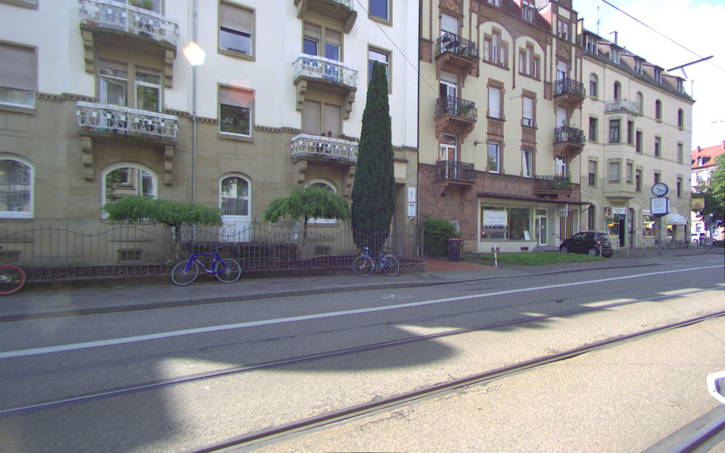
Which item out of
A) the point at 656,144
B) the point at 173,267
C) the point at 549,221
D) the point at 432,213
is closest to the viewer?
the point at 173,267

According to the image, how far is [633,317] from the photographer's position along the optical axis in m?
6.55

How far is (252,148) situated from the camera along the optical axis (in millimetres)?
16524

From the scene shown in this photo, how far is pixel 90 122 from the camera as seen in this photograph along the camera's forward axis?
12444mm

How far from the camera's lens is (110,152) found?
13536mm

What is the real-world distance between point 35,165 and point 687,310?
61.7ft

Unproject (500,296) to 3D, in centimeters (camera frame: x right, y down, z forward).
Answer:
(315, 150, 866)

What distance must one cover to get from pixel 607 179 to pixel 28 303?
3631cm

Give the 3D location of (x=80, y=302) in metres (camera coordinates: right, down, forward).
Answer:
(-5.39, 1.33, 7.02)

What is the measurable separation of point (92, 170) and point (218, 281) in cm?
764

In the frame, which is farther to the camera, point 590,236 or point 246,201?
point 590,236

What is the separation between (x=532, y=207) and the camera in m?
26.7

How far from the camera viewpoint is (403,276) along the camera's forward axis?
39.2 ft

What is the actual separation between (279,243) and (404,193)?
27.9 ft

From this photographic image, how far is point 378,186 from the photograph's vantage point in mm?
13245

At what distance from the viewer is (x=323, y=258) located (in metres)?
13.1

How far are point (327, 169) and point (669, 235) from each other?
3982 centimetres

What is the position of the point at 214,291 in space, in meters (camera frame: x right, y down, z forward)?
(-3.38, 1.34, 8.36)

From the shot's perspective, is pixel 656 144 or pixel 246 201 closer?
pixel 246 201

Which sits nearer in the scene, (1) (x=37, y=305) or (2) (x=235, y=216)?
(1) (x=37, y=305)

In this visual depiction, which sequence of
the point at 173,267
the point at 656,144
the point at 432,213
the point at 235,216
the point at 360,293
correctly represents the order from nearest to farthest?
1. the point at 360,293
2. the point at 173,267
3. the point at 235,216
4. the point at 432,213
5. the point at 656,144

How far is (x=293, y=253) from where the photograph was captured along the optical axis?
50.8ft

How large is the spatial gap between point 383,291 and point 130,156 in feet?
36.3
